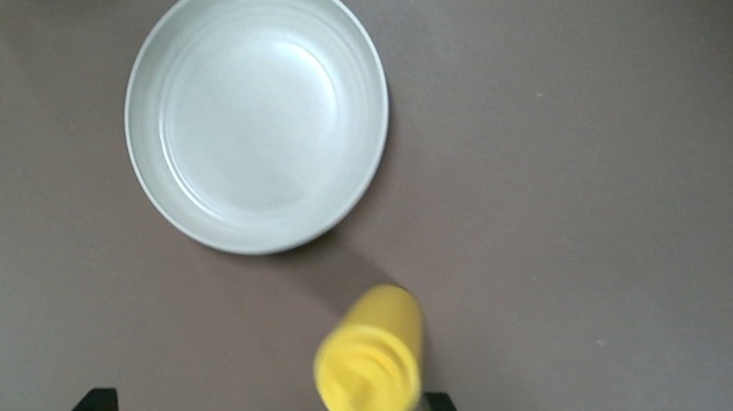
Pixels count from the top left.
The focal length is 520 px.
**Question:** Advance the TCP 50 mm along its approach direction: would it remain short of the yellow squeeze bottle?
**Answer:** Yes

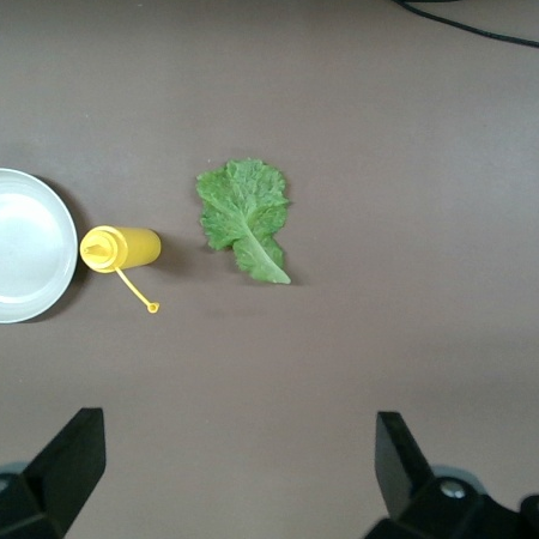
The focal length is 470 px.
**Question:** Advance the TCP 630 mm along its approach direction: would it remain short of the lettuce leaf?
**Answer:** No

